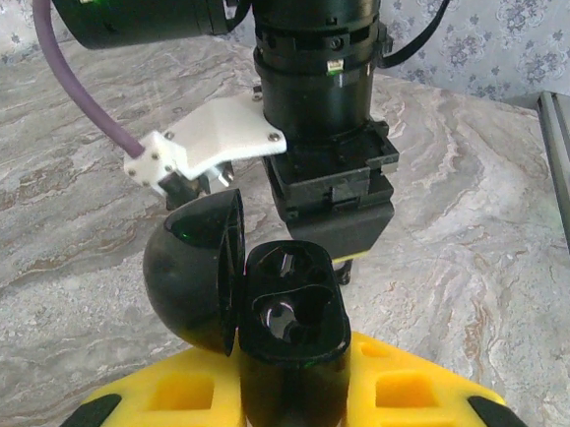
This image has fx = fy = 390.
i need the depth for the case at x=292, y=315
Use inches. 3.0in
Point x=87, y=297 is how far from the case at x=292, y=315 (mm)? 250mm
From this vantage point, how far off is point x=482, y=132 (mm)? 493mm
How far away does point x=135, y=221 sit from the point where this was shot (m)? 0.332m
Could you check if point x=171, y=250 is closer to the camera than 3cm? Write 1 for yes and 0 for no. 0
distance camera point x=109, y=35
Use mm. 143mm
